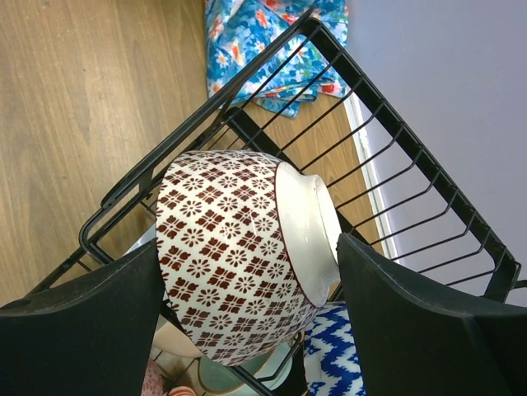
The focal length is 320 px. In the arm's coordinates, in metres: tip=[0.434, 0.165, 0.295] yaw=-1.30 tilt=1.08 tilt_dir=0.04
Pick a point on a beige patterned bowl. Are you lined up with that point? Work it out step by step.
Beige patterned bowl: pixel (248, 228)
Spot straight below the gripper: (252, 242)
Gap right in the image ≈ -0.009 m
Gap up in the image ≈ 0.006 m
Image right, in the arm's axes = (cos(yaw), sin(yaw)) = (cos(-1.30), sin(-1.30)) = (0.267, -0.964)
Image up, in the arm's axes = (-sin(yaw), cos(yaw)) = (0.964, 0.267)
Move = gap right × image right + gap up × image up = -0.009 × (0.267, -0.964) + 0.006 × (0.964, 0.267) = (0.003, 0.010) m
Goal = tip + move = (0.434, 0.165) + (0.003, 0.010) = (0.437, 0.175) m
Distance to move = √(0.003² + 0.010²) = 0.010 m
Lined up (within 0.02 m)? 0.010 < 0.02, so yes
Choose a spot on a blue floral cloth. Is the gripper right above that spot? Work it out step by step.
Blue floral cloth: pixel (242, 26)
Spot straight below the gripper: (252, 242)
Gap right in the image ≈ 0.074 m (measured parallel to the ground, though from here the point appears left of the landing spot)
Gap up in the image ≈ 0.299 m
Image right, in the arm's axes = (cos(yaw), sin(yaw)) = (cos(-1.30), sin(-1.30)) = (0.267, -0.964)
Image up, in the arm's axes = (-sin(yaw), cos(yaw)) = (0.964, 0.267)
Move = gap right × image right + gap up × image up = 0.074 × (0.267, -0.964) + 0.299 × (0.964, 0.267) = (0.308, 0.008) m
Goal = tip + move = (0.434, 0.165) + (0.308, 0.008) = (0.742, 0.173) m
Distance to move = √(0.308² + 0.008²) = 0.308 m
Lined up (within 0.02 m)? 0.308 ≥ 0.02, so no
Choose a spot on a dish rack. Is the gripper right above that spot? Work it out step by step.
Dish rack: pixel (233, 127)
Spot straight below the gripper: (252, 242)
Gap right in the image ≈ 0.060 m (measured parallel to the ground, though from here the point appears left of the landing spot)
Gap up in the image ≈ 0.148 m
Image right, in the arm's axes = (cos(yaw), sin(yaw)) = (cos(-1.30), sin(-1.30)) = (0.267, -0.964)
Image up, in the arm's axes = (-sin(yaw), cos(yaw)) = (0.964, 0.267)
Move = gap right × image right + gap up × image up = 0.060 × (0.267, -0.964) + 0.148 × (0.964, 0.267) = (0.159, -0.018) m
Goal = tip + move = (0.434, 0.165) + (0.159, -0.018) = (0.593, 0.147) m
Distance to move = √(0.159² + (-0.018)²) = 0.160 m
Lined up (within 0.02 m)? 0.160 ≥ 0.02, so no
